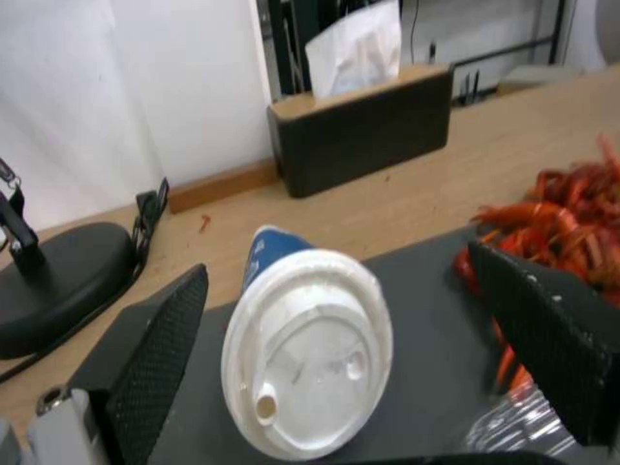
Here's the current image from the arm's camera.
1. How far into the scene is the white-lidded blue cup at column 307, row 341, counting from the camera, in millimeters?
143 millimeters.
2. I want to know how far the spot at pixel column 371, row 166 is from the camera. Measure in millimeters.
404 millimeters.
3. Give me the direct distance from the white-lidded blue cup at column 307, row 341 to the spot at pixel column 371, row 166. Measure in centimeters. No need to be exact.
29 centimeters.
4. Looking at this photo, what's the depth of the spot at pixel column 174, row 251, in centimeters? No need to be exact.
36 centimeters.
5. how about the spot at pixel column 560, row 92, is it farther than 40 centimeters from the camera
Yes.
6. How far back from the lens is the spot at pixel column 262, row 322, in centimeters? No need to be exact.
14 centimeters.
